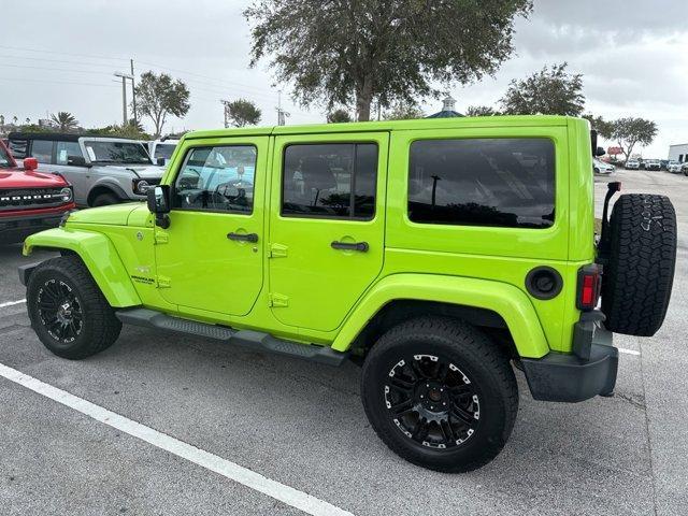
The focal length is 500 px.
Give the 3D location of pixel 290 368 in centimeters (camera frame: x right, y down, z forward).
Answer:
(-42, 88, 396)

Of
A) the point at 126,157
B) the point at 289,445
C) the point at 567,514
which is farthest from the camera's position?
the point at 126,157

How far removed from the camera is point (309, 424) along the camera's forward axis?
3.18 m

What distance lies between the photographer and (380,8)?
49.1 ft

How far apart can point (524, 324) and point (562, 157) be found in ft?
2.66

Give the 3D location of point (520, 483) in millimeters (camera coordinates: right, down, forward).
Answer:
(936, 1192, 2635)

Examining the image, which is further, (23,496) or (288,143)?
(288,143)

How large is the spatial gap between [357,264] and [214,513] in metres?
1.44

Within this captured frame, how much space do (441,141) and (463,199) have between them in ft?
1.09

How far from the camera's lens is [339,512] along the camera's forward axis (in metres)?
2.40

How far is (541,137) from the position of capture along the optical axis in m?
2.40

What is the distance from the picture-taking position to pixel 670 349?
14.8ft

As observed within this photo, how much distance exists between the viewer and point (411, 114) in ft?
68.2

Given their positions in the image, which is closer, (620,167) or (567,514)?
(567,514)

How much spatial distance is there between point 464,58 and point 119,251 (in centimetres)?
1502

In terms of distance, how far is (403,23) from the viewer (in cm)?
1505

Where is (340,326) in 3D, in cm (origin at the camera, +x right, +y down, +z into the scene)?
(-2, 40, 294)

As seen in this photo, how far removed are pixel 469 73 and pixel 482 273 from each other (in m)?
16.9

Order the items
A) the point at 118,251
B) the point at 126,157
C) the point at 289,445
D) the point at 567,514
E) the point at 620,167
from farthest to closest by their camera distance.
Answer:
the point at 620,167 > the point at 126,157 > the point at 118,251 > the point at 289,445 > the point at 567,514

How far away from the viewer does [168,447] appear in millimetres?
2875

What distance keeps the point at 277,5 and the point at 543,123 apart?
15.9 m

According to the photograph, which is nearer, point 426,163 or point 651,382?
point 426,163

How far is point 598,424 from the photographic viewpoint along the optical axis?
3225 millimetres
